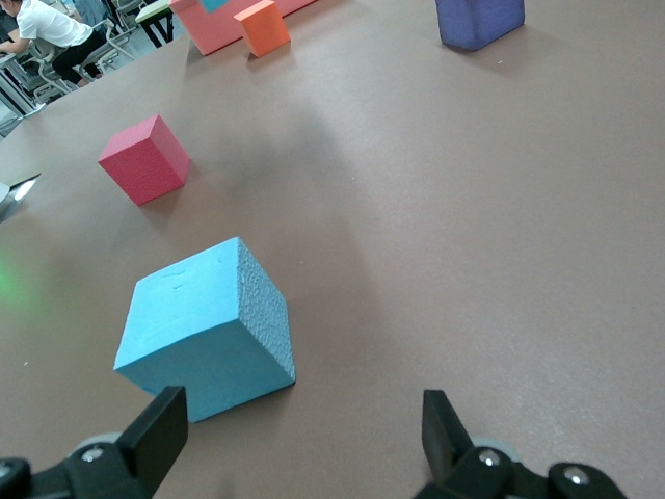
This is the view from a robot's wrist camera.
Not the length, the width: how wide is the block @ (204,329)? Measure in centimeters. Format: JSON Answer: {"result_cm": 9.5}
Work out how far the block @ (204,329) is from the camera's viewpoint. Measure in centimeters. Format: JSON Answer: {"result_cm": 17.0}
